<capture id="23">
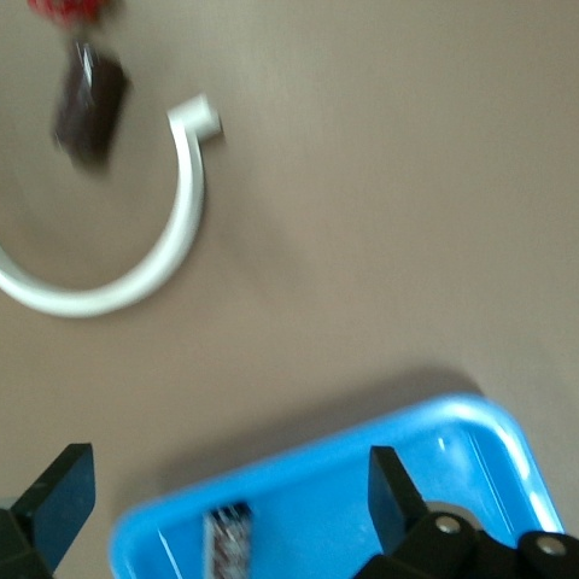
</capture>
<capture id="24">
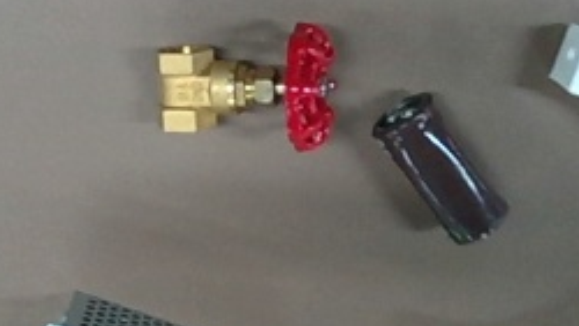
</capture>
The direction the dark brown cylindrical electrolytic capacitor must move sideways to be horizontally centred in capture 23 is right.
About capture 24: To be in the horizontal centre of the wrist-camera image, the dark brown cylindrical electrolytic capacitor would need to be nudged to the left.
